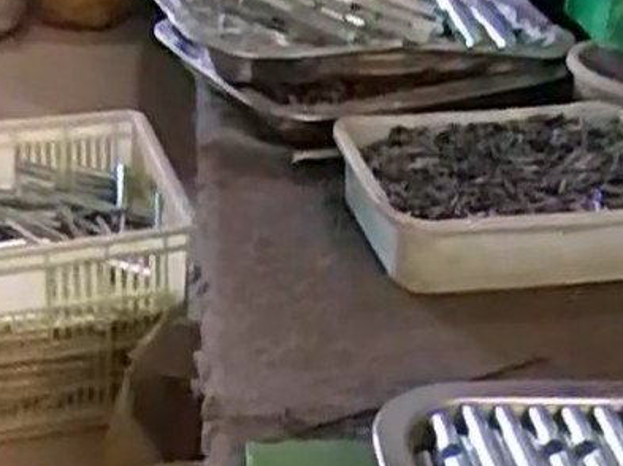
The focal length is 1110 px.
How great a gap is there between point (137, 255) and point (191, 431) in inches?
8.16

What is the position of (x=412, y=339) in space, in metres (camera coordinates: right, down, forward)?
(0.047, 0.050, 0.519)

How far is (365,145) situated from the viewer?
612 millimetres

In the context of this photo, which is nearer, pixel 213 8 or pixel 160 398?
pixel 213 8

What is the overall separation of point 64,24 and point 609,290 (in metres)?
2.336

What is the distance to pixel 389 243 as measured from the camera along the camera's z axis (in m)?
0.552

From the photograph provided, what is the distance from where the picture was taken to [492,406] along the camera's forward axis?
422 millimetres

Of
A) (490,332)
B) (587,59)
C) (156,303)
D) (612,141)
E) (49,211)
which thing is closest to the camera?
(490,332)

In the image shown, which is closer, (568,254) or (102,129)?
(568,254)

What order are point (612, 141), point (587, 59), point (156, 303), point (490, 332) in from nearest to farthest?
point (490, 332), point (612, 141), point (587, 59), point (156, 303)

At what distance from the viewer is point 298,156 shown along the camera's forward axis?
653mm

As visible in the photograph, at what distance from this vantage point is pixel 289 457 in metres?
0.441

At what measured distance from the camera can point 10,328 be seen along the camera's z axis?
1.161 meters

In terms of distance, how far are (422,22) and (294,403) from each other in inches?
14.20

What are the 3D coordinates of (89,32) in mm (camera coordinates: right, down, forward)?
(-528, -477, 2650)

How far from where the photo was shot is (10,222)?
4.204 ft

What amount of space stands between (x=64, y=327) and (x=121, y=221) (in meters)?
0.147

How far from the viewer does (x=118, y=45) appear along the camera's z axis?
2565 millimetres

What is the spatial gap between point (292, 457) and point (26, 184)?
0.950 meters

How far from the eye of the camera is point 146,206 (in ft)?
4.258

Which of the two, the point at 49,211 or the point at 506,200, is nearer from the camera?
the point at 506,200

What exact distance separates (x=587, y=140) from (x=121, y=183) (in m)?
0.816

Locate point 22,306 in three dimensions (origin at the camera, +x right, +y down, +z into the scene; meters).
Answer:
(-0.302, 0.077, 1.145)
